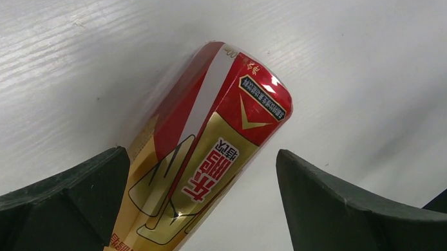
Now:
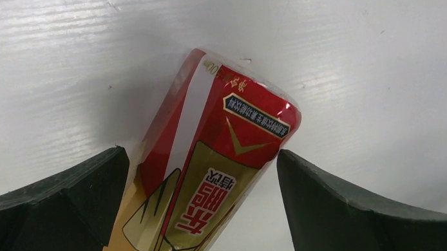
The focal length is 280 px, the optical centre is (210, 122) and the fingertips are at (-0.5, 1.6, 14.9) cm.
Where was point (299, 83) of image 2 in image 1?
[264, 51]
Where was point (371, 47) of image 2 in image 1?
[317, 2]
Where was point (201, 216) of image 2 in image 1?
[205, 183]
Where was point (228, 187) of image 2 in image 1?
[232, 158]
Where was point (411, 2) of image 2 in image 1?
out of view
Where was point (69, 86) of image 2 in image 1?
[60, 109]
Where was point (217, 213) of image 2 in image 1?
[219, 182]
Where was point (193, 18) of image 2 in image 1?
[153, 17]
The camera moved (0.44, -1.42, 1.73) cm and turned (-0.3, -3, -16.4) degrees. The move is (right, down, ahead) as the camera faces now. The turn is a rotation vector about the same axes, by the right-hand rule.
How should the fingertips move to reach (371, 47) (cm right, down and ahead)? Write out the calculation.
In image 1: (317, 2)
Lens distortion: small
Without the rotation = (317, 2) rotated by (0.3, 3, 16.4) degrees = (365, 35)
Shift in y = 35 - 47 = -12 px
Pixels from centre = 35 - 122 = -87 px
Depth = (focal length * move down - pixels from centre * move ahead) / shift = (280 * (-1.42) - (-87) * 1.73) / (-12) = (-397.6 - (-150.51)) / (-12) = -247.09 / (-12) = 20.6 cm
Right of the camera: about 12.0 cm
Down from the camera: about -5.6 cm
Offset = (right, down, depth) - fingertips = (12.0, -5.6, 20.6) - (-0.5, 1.6, 14.9) = (12.5, -7.2, 5.7) cm
Between the fingers? no
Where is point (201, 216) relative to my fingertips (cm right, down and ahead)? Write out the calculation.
In image 1: (205, 183)
Lens distortion: small
Without the rotation = (205, 183) rotated by (0.3, 3, 16.4) degrees = (203, 180)
Shift in y = 180 - 216 = -36 px
Pixels from centre = 180 - 122 = 58 px
Depth = (focal length * move down - pixels from centre * move ahead) / shift = (280 * (-1.42) - 58 * 1.73) / (-36) = (-397.6 - 100.34) / (-36) = -497.94 / (-36) = 13.8 cm
Right of the camera = (x - centre x) * depth / focal length = (201 - 210) * 13.8 / 280 = -0.4 cm
Down from the camera = (y - centre y) * depth / focal length = (216 - 122) * 13.8 / 280 = 4.6 cm
Offset = (right, down, depth) - fingertips = (-0.4, 4.6, 13.8) - (-0.5, 1.6, 14.9) = (0.1, 3.0, -1.1) cm
Between the fingers? maybe
